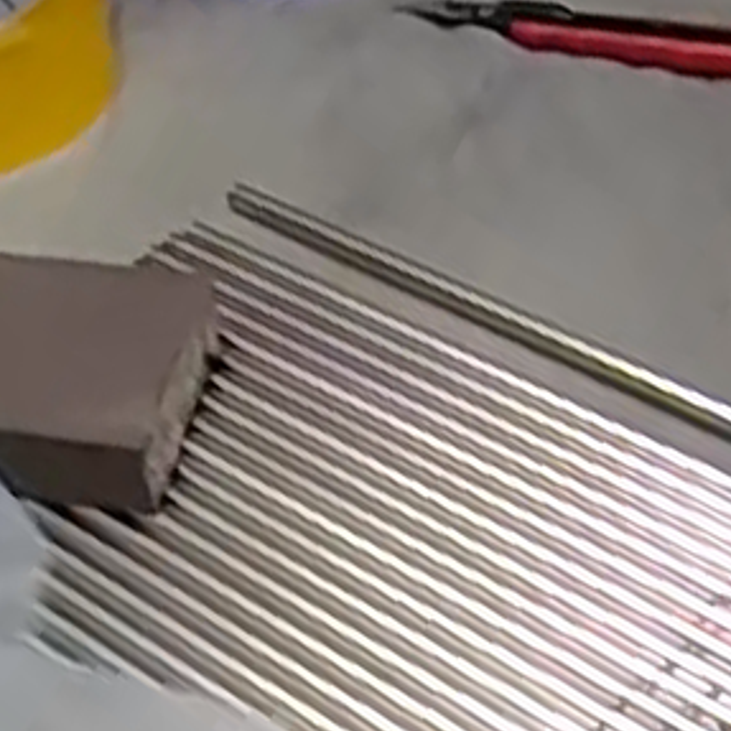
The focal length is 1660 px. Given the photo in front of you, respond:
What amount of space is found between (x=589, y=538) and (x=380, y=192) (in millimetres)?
153

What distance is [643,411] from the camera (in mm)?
452

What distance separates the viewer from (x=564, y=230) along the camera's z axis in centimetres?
51.2

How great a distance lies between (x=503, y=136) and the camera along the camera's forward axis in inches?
21.64

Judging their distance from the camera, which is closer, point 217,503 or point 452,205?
point 217,503

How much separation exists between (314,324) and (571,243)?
8.4 centimetres

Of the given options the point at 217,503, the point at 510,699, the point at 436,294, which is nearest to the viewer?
the point at 510,699

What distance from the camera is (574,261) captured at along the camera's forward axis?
495mm

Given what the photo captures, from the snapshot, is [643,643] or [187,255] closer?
[643,643]

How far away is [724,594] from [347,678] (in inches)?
3.64

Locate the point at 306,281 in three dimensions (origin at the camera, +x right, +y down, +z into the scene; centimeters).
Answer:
(-1.7, -2.5, 49.3)

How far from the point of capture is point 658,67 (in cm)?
57.3

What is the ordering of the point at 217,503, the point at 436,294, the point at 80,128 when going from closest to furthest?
the point at 217,503 → the point at 436,294 → the point at 80,128

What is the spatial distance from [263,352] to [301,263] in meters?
0.04

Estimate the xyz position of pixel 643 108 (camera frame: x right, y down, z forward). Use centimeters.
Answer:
(9.2, -8.5, 56.0)

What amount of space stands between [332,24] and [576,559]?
0.26 metres

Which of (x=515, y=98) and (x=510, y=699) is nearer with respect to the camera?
(x=510, y=699)

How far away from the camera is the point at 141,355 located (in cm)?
42.9

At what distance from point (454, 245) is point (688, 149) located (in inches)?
3.64

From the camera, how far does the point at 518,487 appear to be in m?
0.43

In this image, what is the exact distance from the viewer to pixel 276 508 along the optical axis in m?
0.43

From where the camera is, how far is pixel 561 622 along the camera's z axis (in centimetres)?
39.9

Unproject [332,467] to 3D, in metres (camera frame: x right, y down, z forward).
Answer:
(-0.009, 0.027, 0.437)
